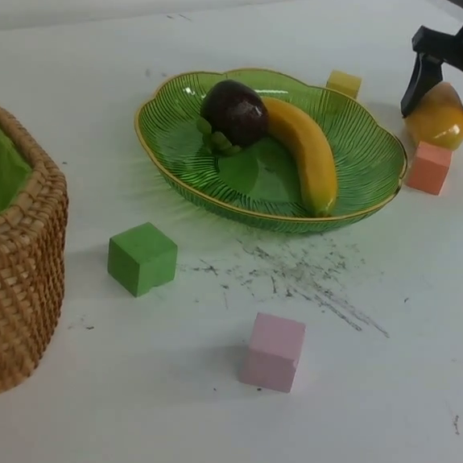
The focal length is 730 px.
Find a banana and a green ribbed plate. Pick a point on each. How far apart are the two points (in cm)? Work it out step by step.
Banana: pixel (294, 128), depth ≈ 68.4 cm
Green ribbed plate: pixel (244, 187), depth ≈ 66.2 cm
Difference across the image ≈ 7.2 cm
Depth difference = 68.4 − 66.2 = 2.2 cm
Straight-line distance = √(difference across the image² + depth difference²) = √(7.2² + 2.2²) = 7.5 cm
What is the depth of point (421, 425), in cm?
51.7
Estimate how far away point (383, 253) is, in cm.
66.2
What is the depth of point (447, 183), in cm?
78.3
